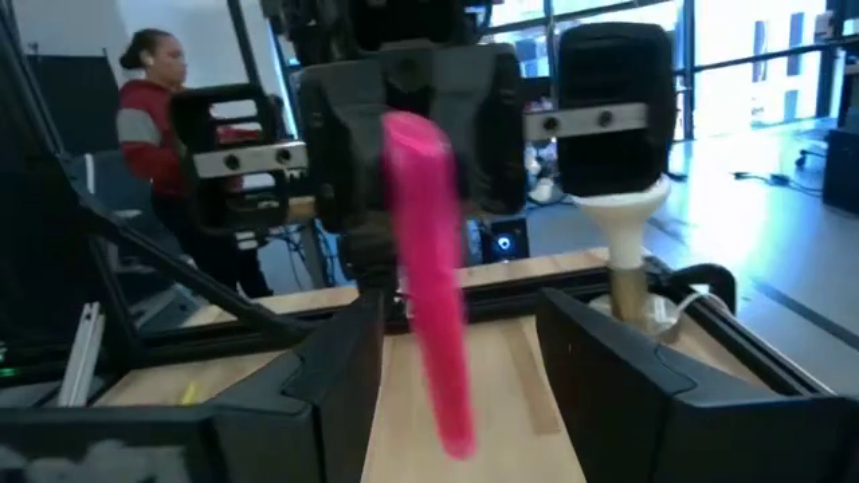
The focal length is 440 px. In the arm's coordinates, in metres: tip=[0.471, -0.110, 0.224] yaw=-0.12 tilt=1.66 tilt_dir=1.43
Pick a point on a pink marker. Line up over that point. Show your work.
Pink marker: at (432, 295)
Spot straight below the gripper: below the picture
Gap right in the picture ≈ -0.006 m
Gap up in the picture ≈ -0.023 m, after correcting for the viewing angle (in raw pixels, the point is above the landing spot)
Picture right, in the arm's axes = (cos(yaw), sin(yaw)) = (cos(-0.12), sin(-0.12)) = (0.993, -0.120)
Picture up, in the arm's axes = (-sin(yaw), cos(yaw)) = (0.120, 0.993)
Move = gap right · picture right + gap up · picture up = -0.006 · (0.993, -0.120) + (-0.023) · (0.120, 0.993) = (-0.009, -0.022) m
Target = tip + move = (0.471, -0.110) + (-0.009, -0.022) = (0.462, -0.132) m
Length of the move = √((-0.009)² + (-0.022)²) = 0.024 m
Lined up before moving (within 0.02 m)? 0.024 ≥ 0.02, so no
